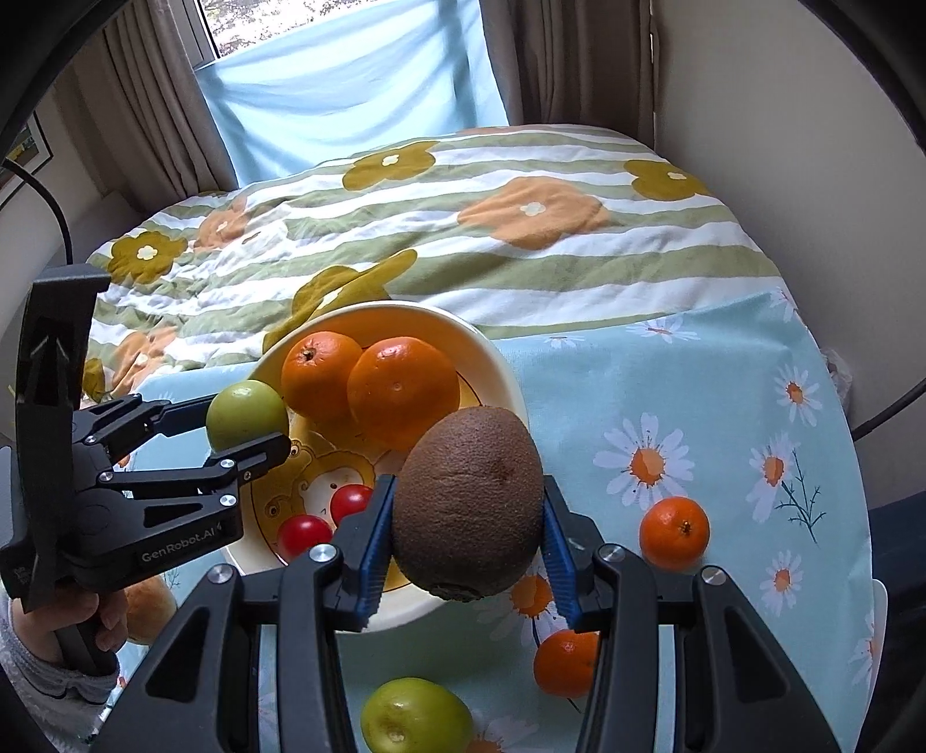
If the robot picked up the bowl near (329, 459), which horizontal direction would it need to carry it to reach the small orange near (673, 526)?
1: right 2: left
=> 1
To get the small orange near (673, 526) onto the tangerine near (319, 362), is the required image direction down or up?
1: up 2: down
=> 1
To end up at the tangerine, should the small orange near (673, 526) be nudged left or right?
1: left 2: right
=> 1
hey, in this photo is the blue daisy cloth near (718, 406) on the left or right side of the tangerine?
1: left 2: right
=> 2
